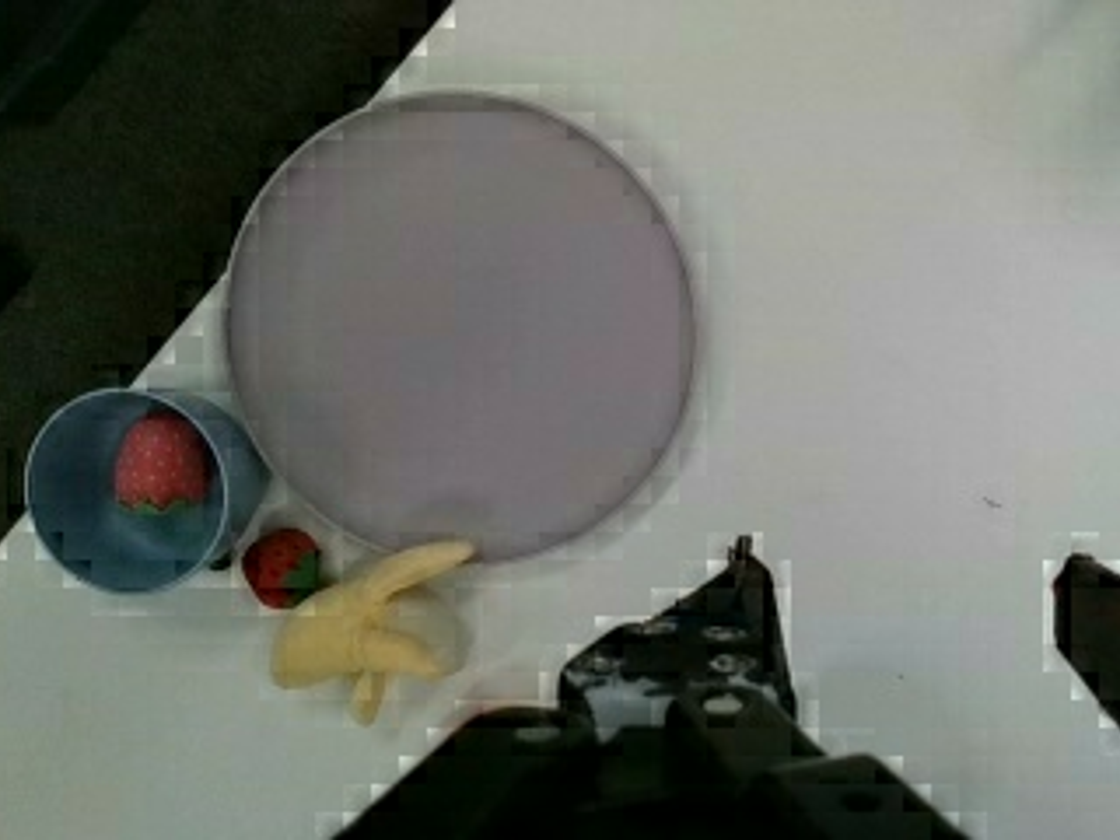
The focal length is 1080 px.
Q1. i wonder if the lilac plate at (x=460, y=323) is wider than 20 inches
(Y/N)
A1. N

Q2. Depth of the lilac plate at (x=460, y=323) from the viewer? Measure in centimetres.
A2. 54.0 centimetres

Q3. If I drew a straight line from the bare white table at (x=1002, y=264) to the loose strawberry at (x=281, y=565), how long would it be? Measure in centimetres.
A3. 39.2 centimetres

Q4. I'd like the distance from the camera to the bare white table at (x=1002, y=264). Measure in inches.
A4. 22.0 inches

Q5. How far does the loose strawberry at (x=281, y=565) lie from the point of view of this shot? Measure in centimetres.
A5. 53.0 centimetres

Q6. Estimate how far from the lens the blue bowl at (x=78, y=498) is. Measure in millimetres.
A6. 518 millimetres

